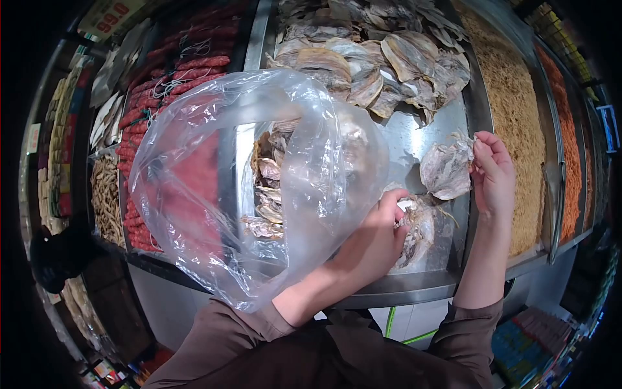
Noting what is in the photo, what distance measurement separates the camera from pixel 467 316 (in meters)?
0.221

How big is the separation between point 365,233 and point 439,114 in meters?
0.272

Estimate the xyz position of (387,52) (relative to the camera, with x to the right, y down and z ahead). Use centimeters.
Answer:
(10.3, -22.7, 23.7)

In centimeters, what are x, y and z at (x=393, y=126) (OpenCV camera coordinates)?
(12.6, -12.4, 31.7)

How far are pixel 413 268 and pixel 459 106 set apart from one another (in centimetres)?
33.7

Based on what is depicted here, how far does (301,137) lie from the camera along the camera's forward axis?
0.479 ft

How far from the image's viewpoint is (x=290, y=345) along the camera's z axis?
21.9 cm

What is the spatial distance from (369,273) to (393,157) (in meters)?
0.201

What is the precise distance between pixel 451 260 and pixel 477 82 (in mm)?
389

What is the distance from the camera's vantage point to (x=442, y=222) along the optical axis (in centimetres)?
32.6

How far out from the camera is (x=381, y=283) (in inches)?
13.10

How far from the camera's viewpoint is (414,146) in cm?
31.5

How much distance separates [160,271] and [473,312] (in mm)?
627

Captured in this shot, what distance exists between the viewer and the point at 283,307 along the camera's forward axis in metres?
0.224

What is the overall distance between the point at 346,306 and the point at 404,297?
0.098m

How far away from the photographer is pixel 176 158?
14.6 cm

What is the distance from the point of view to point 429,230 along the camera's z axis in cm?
31.0

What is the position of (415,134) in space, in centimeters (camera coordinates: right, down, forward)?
(16.6, -11.2, 31.3)
